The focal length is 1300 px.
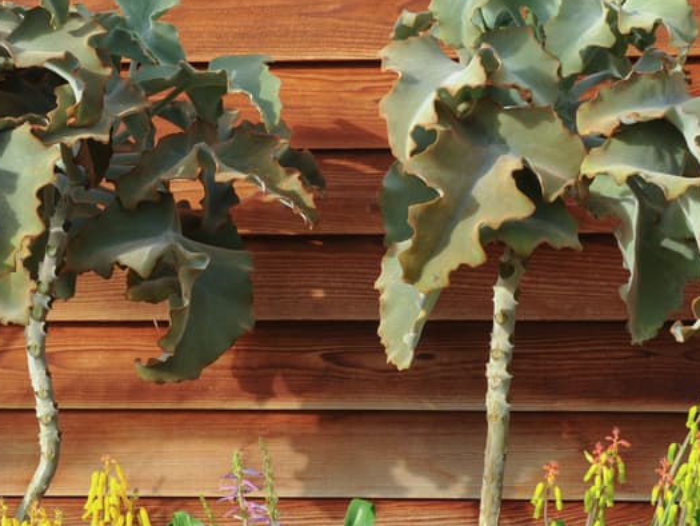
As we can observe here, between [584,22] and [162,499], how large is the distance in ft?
4.87

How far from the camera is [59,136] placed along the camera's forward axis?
86.7 inches

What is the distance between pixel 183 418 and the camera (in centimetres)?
305

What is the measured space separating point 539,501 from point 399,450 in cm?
74

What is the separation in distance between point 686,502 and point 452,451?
844mm

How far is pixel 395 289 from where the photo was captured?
2510 mm

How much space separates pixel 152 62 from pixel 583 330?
1.18 meters

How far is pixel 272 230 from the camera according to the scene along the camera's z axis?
2987mm

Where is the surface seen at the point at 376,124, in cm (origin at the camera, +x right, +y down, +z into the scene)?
(6, -32, 298)

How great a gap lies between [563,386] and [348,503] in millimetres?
567

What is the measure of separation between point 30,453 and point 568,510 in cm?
127

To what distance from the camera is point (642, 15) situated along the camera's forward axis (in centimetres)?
241

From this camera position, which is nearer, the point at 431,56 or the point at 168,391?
the point at 431,56

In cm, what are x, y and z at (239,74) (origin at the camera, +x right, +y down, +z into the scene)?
(-22, -37, 255)

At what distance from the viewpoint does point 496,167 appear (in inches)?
88.2

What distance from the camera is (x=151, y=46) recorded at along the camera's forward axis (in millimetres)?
2517

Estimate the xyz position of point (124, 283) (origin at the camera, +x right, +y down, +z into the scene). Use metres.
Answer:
(-0.52, 0.05, 3.02)

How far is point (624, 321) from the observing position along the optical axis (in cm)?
298

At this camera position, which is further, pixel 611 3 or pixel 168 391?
pixel 168 391

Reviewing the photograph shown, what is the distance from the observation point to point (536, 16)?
2.45m

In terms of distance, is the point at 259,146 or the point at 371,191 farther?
the point at 371,191
